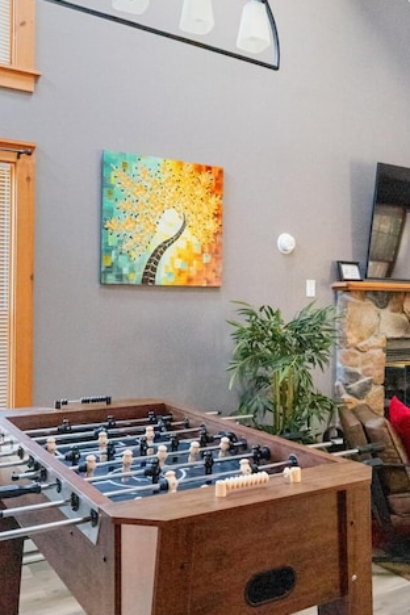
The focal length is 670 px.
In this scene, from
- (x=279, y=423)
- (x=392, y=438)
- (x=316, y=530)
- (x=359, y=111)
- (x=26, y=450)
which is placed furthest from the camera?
(x=359, y=111)

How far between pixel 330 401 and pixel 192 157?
1.80 meters

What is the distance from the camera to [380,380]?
5.16m

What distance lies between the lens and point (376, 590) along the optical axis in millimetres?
3289

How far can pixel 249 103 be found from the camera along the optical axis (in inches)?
176

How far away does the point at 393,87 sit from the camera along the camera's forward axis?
5227 millimetres

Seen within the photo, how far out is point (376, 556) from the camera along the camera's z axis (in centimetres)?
369

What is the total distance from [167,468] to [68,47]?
2594 mm

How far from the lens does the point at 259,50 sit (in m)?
2.54

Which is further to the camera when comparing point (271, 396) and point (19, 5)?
point (271, 396)

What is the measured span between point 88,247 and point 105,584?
8.02 feet

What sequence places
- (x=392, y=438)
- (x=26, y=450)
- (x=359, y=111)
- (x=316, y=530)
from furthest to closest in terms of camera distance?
(x=359, y=111), (x=392, y=438), (x=26, y=450), (x=316, y=530)

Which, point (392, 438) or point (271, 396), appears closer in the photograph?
point (392, 438)

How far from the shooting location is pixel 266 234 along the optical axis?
465 cm

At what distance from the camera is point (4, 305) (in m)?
3.75

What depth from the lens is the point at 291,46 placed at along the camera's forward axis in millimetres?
4630

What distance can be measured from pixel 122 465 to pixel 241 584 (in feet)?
2.28

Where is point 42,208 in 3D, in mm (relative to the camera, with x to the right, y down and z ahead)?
(-911, -570, 3782)

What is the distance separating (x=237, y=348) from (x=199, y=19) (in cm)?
238

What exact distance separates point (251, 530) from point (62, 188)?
256 centimetres

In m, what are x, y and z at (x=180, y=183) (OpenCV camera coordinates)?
(-0.15, -0.80, 4.21)

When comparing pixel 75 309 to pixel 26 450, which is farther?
pixel 75 309

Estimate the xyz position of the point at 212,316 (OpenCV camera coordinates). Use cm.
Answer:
(5, 4, 445)
